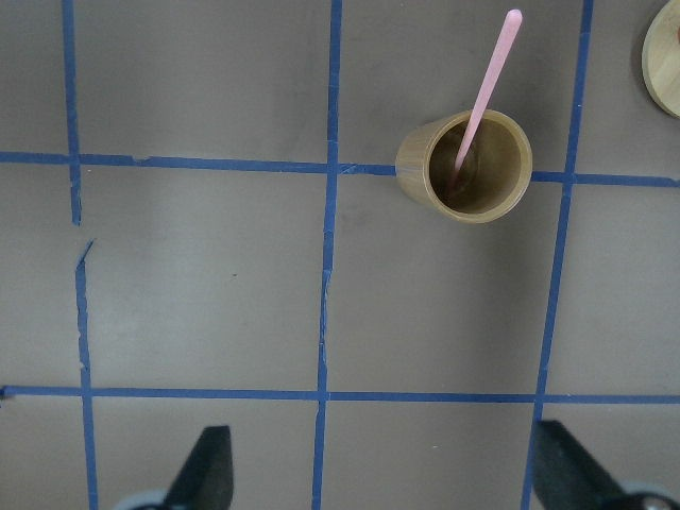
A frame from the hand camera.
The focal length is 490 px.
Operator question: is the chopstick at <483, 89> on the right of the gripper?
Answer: Yep.
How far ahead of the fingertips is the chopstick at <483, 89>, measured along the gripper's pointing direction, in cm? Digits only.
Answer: 18
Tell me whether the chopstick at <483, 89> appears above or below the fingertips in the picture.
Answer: Above.
